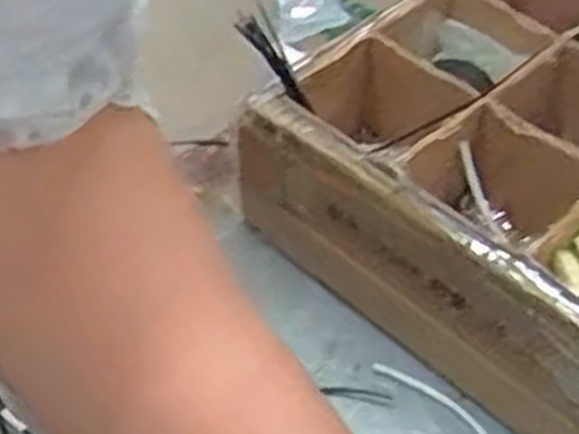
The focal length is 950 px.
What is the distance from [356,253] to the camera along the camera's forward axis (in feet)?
1.70

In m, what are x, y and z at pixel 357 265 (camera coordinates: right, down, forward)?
(0.038, 0.027, 0.524)

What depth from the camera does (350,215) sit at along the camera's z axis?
0.51 meters

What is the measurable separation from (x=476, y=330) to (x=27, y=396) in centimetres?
26.5

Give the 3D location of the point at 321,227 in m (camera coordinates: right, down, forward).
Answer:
(0.018, 0.006, 0.529)

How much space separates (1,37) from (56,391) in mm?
96

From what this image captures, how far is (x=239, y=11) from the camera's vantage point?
20.45 inches

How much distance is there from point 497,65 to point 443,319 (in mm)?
178

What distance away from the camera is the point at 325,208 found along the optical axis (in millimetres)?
518

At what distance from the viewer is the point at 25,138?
257 millimetres

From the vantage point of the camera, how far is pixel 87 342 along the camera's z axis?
0.26 meters

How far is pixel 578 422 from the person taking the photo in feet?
1.50

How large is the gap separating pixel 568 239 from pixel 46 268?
297 mm

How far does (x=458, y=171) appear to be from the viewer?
53.3cm

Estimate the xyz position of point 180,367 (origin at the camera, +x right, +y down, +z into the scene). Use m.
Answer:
(-0.028, 0.039, 0.244)

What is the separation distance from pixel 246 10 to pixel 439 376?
224 mm

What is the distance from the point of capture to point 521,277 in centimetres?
43.8
